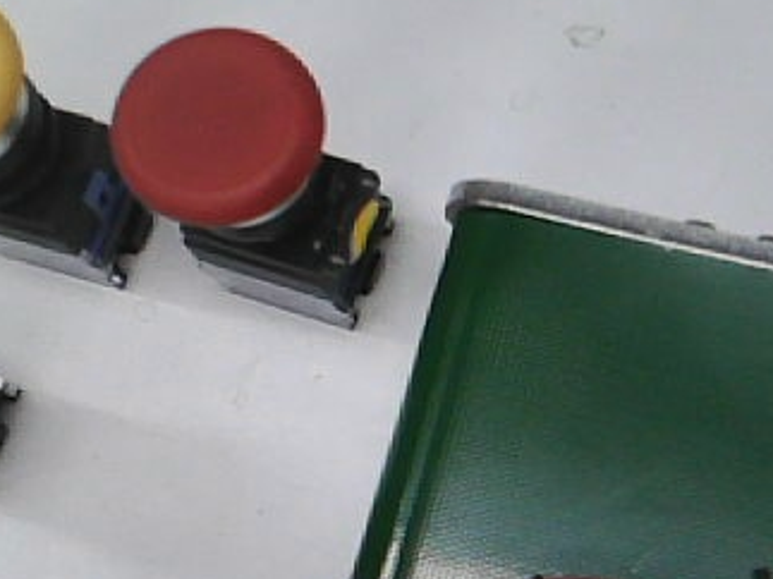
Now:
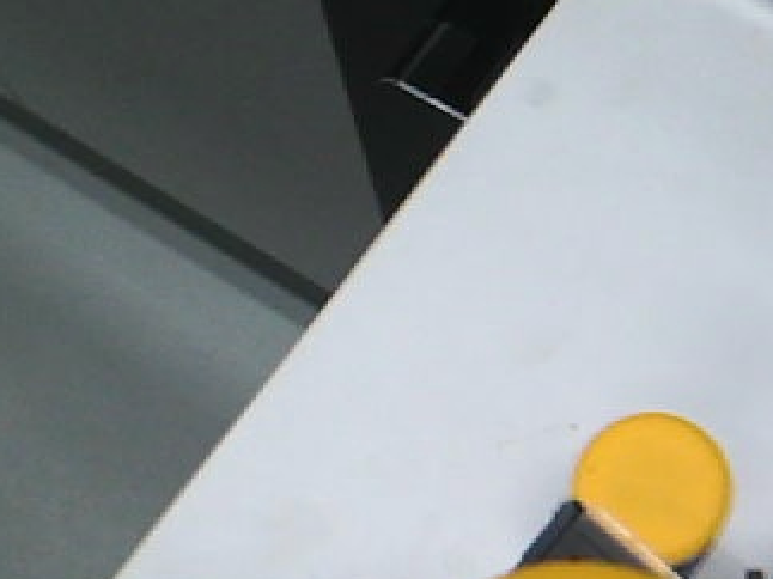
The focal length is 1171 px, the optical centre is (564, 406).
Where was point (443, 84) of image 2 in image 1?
out of view
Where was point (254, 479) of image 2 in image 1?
out of view
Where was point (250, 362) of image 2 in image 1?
hidden
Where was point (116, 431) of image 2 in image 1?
out of view
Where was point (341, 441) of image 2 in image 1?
out of view
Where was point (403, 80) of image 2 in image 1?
out of view
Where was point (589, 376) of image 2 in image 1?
out of view
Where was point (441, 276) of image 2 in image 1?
out of view
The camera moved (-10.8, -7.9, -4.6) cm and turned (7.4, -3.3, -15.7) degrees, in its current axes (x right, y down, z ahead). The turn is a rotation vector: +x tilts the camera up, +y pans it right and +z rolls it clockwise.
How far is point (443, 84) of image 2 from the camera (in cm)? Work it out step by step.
Match in image 1: out of view, so can't triangulate
Depth by eye ≈ 54.9 cm
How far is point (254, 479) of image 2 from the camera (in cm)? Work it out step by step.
Match in image 1: out of view, so can't triangulate
Depth by eye ≈ 35.2 cm
